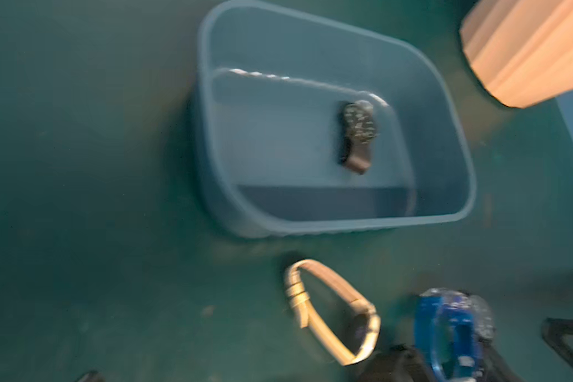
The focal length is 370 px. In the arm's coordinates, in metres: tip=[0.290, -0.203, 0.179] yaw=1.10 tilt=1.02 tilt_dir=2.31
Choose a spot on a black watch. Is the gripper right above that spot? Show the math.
Black watch: pixel (357, 137)
Going straight down, the gripper lands at: (159, 354)
Offset right in the picture ≈ 0.142 m
Offset up in the picture ≈ 0.161 m
Picture right, in the arm's axes = (cos(yaw), sin(yaw)) = (cos(1.10), sin(1.10)) = (0.454, 0.891)
Picture up, in the arm's axes = (-sin(yaw), cos(yaw)) = (-0.891, 0.454)
Move = offset right · picture right + offset up · picture up = 0.142 · (0.454, 0.891) + 0.161 · (-0.891, 0.454) = (-0.079, 0.200) m
Target = tip + move = (0.290, -0.203) + (-0.079, 0.200) = (0.211, -0.003) m
Length of the move = √((-0.079)² + 0.200²) = 0.215 m
Lined up (within 0.02 m)? 0.215 ≥ 0.02, so no
